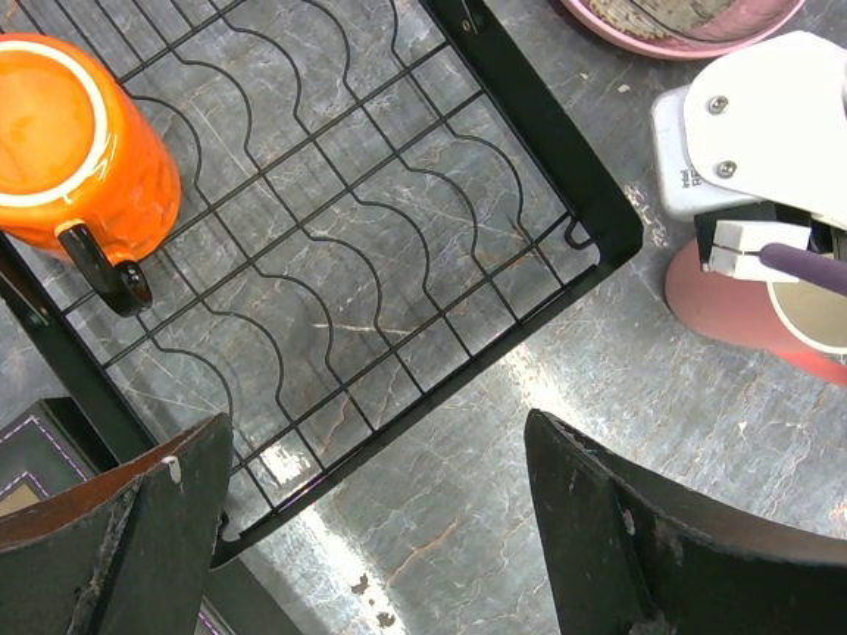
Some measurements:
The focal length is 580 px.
> From the viewpoint of someone looking back toward the camera, is the black handle at x=122, y=287 on their left or right?
Options: right | left
right
> Pushed sideways the short way to the frame's border, which border does the black handle at x=122, y=287 hit, right or left?
Options: right | left
left
